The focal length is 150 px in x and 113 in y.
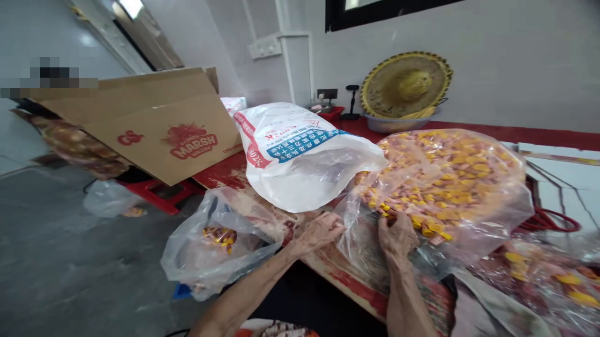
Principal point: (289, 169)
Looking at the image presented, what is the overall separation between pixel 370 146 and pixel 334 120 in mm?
709

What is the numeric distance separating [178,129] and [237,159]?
1.047ft

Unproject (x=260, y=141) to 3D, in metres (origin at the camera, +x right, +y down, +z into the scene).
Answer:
(-0.120, -0.152, 0.596)

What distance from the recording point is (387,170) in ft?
1.821

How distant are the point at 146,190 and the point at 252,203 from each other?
1155 millimetres

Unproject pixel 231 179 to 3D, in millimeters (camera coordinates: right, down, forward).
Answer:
(-276, 61, 688)

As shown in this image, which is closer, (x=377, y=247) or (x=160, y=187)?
(x=377, y=247)

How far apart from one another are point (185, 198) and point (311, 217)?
4.492 ft

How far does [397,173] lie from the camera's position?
21.18 inches

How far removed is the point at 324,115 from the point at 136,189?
1587mm

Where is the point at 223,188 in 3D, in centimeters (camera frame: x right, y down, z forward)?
(-26.6, 10.1, 59.0)

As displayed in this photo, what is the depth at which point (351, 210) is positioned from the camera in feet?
1.494

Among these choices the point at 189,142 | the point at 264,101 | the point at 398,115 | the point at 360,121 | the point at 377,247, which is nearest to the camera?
the point at 377,247

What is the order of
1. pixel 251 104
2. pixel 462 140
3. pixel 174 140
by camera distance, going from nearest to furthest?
pixel 462 140 < pixel 174 140 < pixel 251 104

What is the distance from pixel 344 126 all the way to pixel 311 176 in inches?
33.75

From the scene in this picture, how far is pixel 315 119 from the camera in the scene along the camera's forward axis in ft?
2.240

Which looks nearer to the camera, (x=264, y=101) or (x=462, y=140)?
(x=462, y=140)

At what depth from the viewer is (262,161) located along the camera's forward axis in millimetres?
539

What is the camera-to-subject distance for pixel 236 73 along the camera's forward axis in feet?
4.291

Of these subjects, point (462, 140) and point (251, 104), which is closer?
point (462, 140)

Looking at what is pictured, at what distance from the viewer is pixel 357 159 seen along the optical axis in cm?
52.1

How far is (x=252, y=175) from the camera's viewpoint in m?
0.571

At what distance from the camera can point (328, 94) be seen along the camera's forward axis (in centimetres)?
112.7
